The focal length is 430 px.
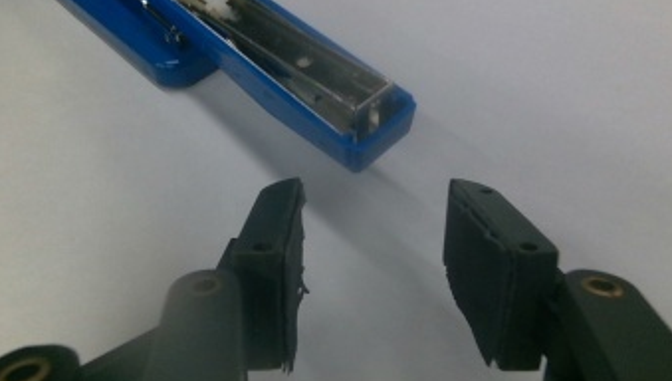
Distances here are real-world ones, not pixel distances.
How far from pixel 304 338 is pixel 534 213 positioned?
0.264 feet

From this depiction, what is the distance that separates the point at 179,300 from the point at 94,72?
13.9 cm

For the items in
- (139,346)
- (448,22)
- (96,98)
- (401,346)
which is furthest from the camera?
(448,22)

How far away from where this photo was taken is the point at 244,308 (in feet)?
0.228

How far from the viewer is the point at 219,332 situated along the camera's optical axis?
5.8 cm

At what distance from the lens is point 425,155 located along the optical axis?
0.147 metres

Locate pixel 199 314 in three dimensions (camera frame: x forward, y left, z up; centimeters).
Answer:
(6.2, 2.0, -1.8)

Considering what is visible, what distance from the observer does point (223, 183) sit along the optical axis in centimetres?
14.1

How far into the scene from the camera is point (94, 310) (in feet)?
0.395

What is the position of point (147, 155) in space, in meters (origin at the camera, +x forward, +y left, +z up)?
(0.147, 0.064, 0.012)

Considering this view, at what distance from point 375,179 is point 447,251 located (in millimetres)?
51

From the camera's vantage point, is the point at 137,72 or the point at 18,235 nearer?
the point at 18,235

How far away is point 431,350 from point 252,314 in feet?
0.210

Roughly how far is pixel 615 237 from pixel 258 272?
0.116 metres

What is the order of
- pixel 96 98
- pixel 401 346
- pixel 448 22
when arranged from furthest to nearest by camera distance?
1. pixel 448 22
2. pixel 96 98
3. pixel 401 346

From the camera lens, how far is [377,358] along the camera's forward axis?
0.114 m

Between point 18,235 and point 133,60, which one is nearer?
point 18,235

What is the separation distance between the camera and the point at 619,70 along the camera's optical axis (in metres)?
0.167

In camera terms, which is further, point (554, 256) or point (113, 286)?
point (113, 286)

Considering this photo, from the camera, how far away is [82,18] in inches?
7.02

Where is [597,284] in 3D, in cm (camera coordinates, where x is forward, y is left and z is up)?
(6.7, -4.1, -1.5)

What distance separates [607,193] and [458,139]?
0.165 feet

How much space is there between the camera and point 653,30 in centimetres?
17.8
